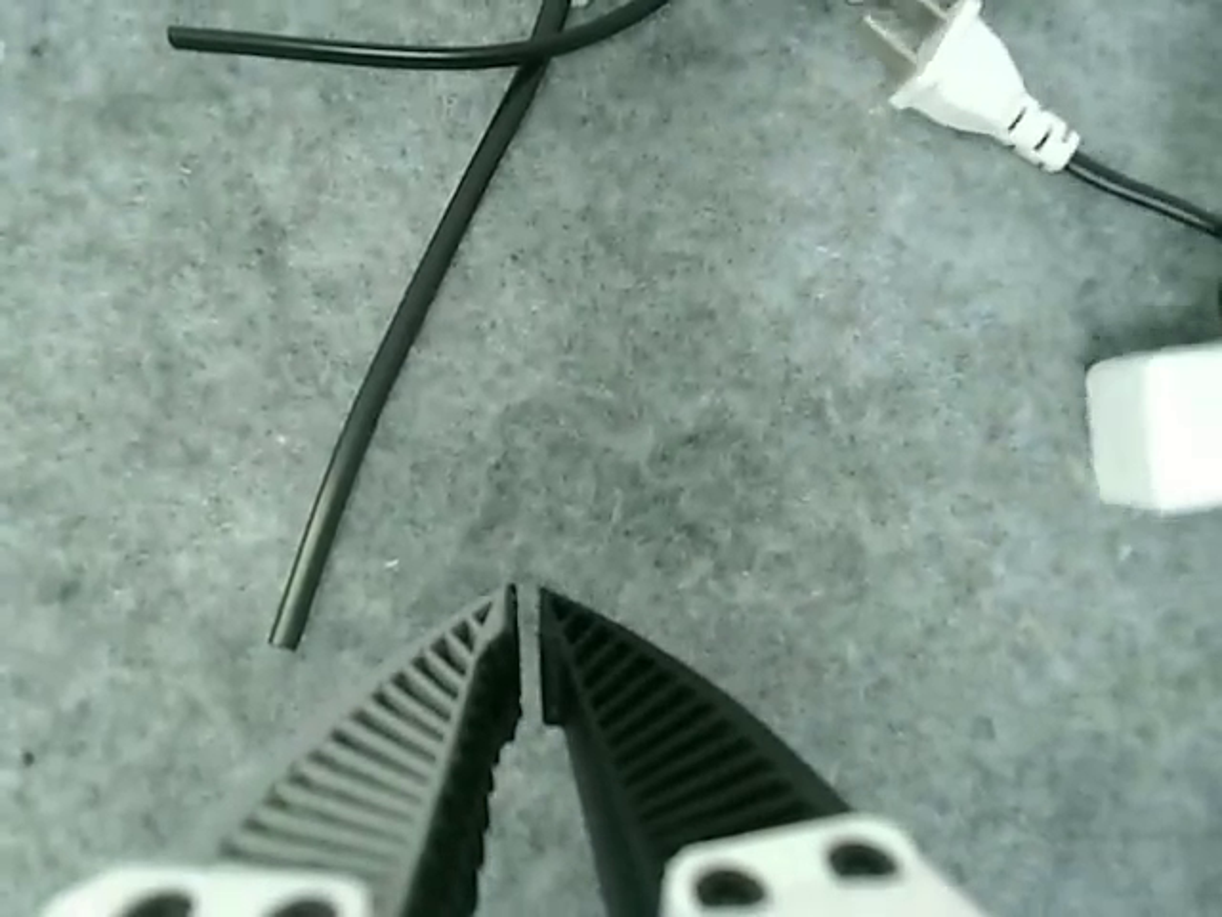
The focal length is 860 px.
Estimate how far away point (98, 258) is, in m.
0.157
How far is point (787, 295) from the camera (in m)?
0.176
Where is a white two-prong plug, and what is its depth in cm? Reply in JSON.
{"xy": [965, 67], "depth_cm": 17.6}
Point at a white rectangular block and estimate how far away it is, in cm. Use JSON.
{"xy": [1154, 425], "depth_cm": 17.2}
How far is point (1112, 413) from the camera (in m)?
0.178
